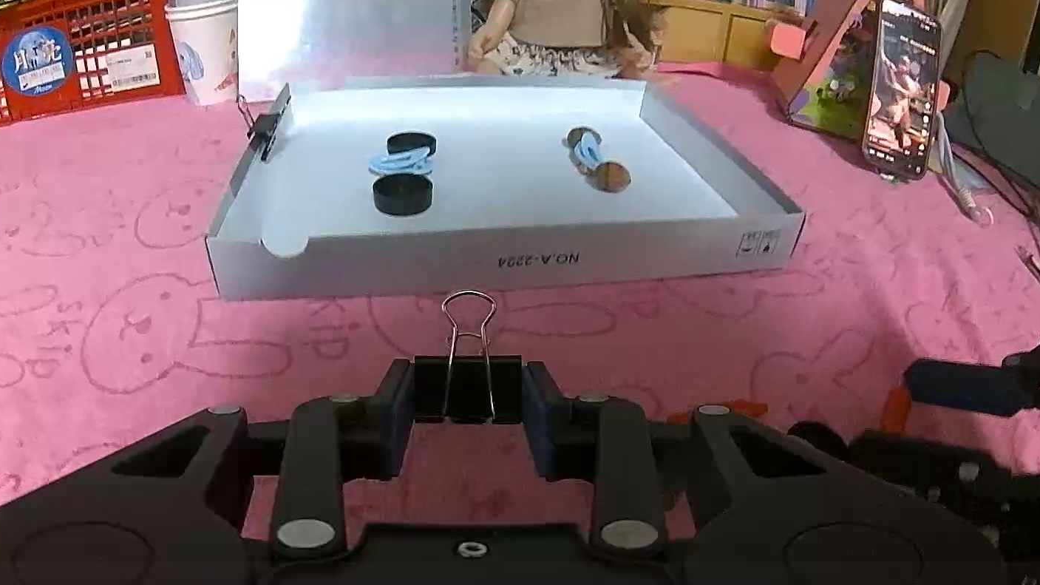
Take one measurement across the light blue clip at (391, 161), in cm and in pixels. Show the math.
Real size ≈ 4.0 cm
Opposite edges: (369, 162), (431, 161)
Size in pixels = √((431 − 369)² + (162 − 161)²) = 62 px
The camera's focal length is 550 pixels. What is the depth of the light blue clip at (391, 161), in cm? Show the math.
Depth = focal length × real size / size in pixels = 550 × 4.0 / 62 = 35.5 cm
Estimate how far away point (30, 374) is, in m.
0.187
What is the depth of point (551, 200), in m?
0.328
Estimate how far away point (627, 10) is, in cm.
50.7
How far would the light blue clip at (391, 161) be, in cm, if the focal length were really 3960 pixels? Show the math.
Depth = focal length × real size / size in pixels = 3960 × 4.0 / 62 = 255.5 cm
